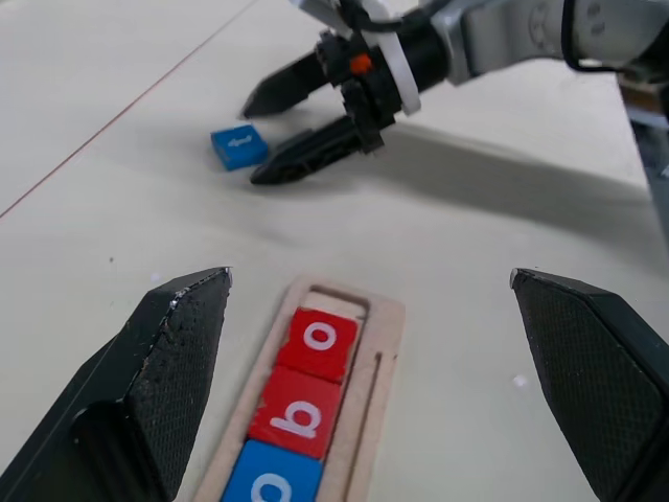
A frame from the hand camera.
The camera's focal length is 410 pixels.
Query: Which has the larger depth value, the wooden tray located at (367, 361) or the spot at (664, 362)? Format: JSON
Result: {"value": "wooden tray located at (367, 361)"}
Query: farther from camera: the spot at (547, 238) or the spot at (259, 445)? Format: JSON
Result: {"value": "spot at (547, 238)"}
Query: distance the spot at (664, 362) and the wooden tray located at (367, 361)
In meters, please. Format: JSON
Result: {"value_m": 0.134}
Query: whats closer to the camera the spot at (256, 140) or the spot at (156, 322)
Format: JSON
Result: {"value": "spot at (156, 322)"}
Query: Distance of the spot at (524, 60) from camera < 0.15m? Format: JSON
Result: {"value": false}
